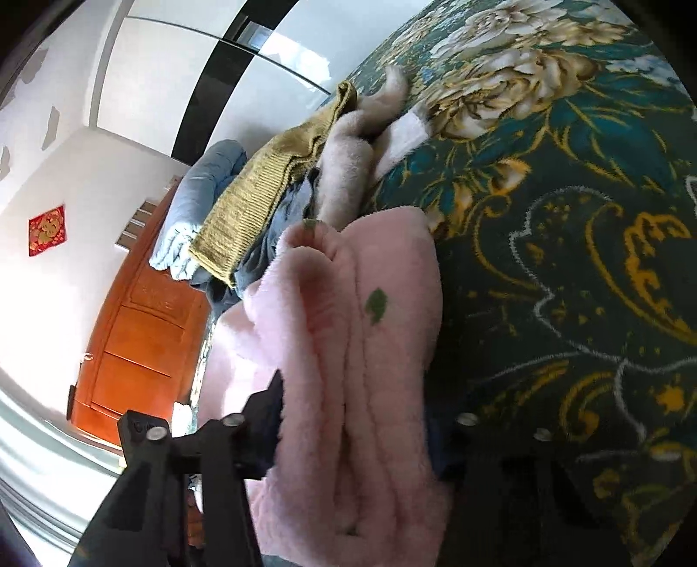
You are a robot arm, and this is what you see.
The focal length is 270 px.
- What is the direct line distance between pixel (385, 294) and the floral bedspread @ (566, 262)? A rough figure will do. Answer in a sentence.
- A string stretched from pixel (385, 294) to the floral bedspread @ (566, 262) would measure 9 cm.
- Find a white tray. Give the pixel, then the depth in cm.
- This image doesn't seem to have a white tray in it.
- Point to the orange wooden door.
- (140, 349)
